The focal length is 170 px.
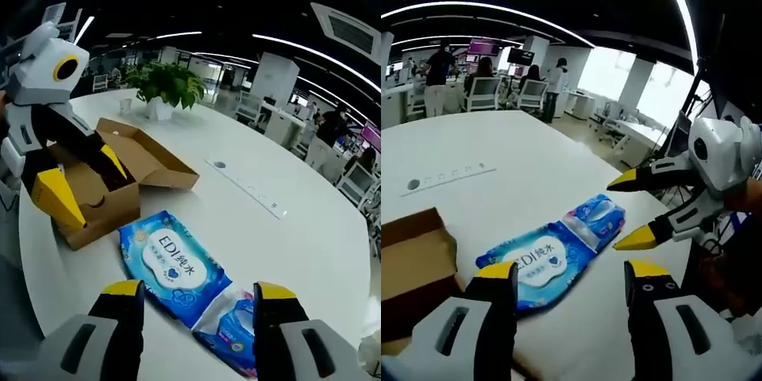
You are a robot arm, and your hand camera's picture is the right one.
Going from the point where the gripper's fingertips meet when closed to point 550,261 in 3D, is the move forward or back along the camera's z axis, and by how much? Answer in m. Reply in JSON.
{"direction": "forward", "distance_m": 0.122}

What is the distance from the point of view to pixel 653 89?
11.915 ft

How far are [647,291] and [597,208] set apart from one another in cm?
27.4

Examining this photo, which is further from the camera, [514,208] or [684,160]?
[514,208]

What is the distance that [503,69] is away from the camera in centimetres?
365.1

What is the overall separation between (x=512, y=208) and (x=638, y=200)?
407mm

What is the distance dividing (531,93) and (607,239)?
290.5 cm

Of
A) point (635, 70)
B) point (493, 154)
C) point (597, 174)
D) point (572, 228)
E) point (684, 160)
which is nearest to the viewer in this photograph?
point (684, 160)

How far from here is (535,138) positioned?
688 millimetres

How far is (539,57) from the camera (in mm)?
4777

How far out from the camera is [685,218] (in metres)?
0.14

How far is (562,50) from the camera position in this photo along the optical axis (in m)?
4.62

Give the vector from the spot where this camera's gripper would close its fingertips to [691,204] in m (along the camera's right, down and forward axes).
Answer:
(0.129, -0.034, 0.021)

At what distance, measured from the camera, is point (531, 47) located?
424.3 centimetres

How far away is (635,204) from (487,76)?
96.00 inches

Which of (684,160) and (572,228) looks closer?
(684,160)

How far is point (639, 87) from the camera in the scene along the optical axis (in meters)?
3.81

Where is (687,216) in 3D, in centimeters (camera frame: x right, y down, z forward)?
(12.0, 2.7, 14.3)

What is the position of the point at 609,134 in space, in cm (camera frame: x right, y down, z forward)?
(88.3, -131.1, 372.0)

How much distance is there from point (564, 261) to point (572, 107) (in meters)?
4.95

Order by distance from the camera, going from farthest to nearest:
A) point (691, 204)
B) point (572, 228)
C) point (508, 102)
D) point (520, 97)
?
1. point (508, 102)
2. point (520, 97)
3. point (572, 228)
4. point (691, 204)

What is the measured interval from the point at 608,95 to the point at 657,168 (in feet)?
16.98

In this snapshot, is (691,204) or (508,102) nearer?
(691,204)

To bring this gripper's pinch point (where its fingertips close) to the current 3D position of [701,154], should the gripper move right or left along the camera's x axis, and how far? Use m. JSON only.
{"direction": "right", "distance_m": 0.130}

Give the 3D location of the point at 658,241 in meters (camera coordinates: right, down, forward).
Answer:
(0.089, 0.052, 0.150)

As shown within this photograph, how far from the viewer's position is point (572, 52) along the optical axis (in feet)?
14.75

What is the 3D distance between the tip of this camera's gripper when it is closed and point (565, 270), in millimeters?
142
